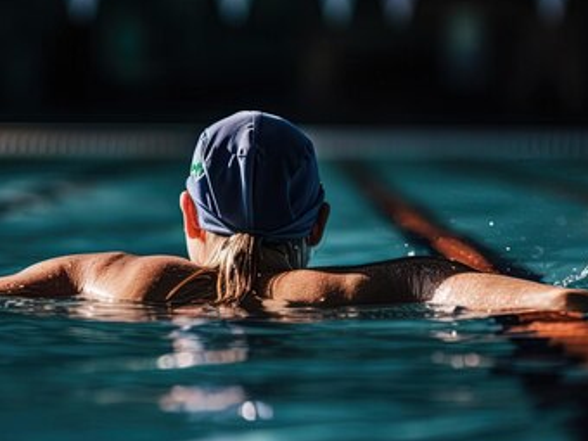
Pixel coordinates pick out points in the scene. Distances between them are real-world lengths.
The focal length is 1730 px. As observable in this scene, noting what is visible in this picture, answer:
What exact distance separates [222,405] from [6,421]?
1.22ft

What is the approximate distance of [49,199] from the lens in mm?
9176

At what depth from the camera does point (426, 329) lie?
12.6 feet

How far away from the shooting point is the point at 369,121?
657 inches

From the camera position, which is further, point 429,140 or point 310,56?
point 310,56

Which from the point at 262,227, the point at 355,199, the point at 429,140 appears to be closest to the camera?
the point at 262,227

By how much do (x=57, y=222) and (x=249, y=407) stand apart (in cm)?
510

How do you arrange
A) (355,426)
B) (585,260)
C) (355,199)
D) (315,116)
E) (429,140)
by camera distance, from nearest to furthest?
(355,426), (585,260), (355,199), (429,140), (315,116)

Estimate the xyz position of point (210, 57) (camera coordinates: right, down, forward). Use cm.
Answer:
(-103, -200, 2123)

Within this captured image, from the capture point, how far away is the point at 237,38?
835 inches

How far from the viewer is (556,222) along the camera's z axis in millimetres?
7869

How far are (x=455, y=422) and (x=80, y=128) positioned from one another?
12102 millimetres

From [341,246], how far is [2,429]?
4152 millimetres

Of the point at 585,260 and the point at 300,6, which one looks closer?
the point at 585,260

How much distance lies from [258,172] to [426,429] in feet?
2.91

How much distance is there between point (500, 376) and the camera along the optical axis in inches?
130

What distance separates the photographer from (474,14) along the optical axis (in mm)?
20565

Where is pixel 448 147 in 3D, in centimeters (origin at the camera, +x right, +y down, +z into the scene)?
(126, -59, 1409)

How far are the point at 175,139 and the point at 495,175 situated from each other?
391cm

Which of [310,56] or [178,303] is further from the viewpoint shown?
[310,56]

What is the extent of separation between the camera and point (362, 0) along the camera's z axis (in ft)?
68.6

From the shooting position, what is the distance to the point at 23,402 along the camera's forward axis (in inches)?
122

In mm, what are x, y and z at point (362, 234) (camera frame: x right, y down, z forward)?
(289, 58, 7315)
